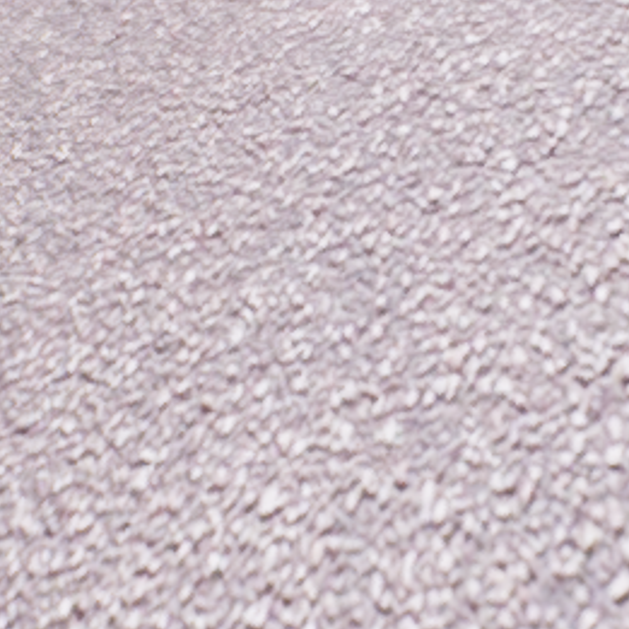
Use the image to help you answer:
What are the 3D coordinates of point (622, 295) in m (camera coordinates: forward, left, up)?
(0.57, -0.23, 0.01)

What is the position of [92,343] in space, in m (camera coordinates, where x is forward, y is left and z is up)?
(0.77, 0.19, -0.02)

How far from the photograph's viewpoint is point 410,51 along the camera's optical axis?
77 cm

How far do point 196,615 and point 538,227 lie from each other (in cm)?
38

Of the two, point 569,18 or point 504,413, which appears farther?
point 569,18

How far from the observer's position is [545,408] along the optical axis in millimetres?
560

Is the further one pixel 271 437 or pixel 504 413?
pixel 271 437

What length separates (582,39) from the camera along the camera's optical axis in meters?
0.68

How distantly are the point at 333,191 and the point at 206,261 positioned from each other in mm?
136

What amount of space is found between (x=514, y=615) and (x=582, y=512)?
7 cm

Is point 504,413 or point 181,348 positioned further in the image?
point 181,348

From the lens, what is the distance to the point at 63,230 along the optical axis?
0.86 m

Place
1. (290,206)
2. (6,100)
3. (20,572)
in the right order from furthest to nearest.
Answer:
(6,100) → (290,206) → (20,572)

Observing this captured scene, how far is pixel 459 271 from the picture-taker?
0.64 metres

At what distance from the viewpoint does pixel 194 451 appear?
672 millimetres

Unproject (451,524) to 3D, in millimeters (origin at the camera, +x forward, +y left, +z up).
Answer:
(558, -98, -137)

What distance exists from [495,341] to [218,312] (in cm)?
26

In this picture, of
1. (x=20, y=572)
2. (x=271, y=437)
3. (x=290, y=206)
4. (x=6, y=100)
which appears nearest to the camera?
(x=271, y=437)

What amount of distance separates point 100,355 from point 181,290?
89 millimetres

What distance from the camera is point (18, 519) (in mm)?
716

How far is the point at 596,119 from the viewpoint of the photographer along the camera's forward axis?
25.1 inches

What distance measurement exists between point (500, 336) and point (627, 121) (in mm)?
224

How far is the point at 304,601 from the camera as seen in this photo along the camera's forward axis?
0.58 meters
